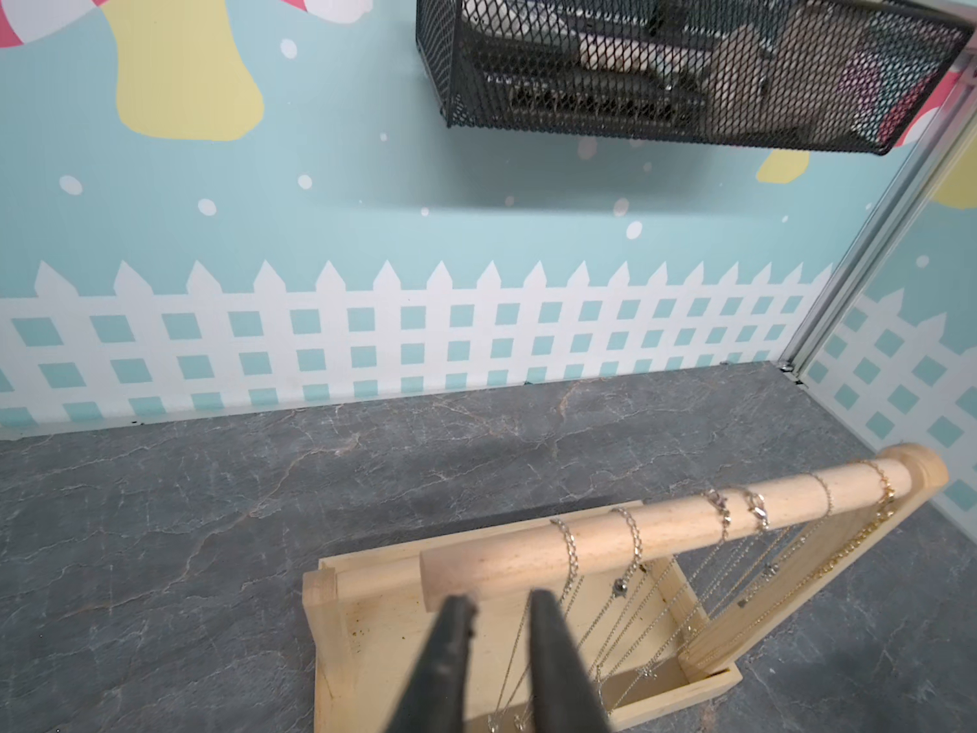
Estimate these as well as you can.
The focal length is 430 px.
Approach-axis distance from fingertips to the jewelry display stand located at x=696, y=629, please. Give it in centimetres. Answer in a sentence.
Answer: The jewelry display stand lies ahead of the gripper tips, along the gripper axis, by 16.7 cm.
Give the lateral move that would center the gripper on the jewelry display stand. Give it in centimetres. Answer in a sentence.
Answer: Laterally, the jewelry display stand lies away from the gripper tips by 17.0 cm to the right.
